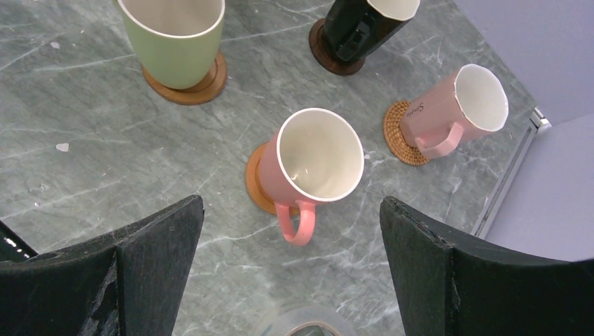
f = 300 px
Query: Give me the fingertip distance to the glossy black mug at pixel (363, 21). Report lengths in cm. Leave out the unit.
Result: 26
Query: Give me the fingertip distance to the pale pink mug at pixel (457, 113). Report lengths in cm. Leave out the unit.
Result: 26
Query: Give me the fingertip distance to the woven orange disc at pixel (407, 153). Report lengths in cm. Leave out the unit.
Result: 32
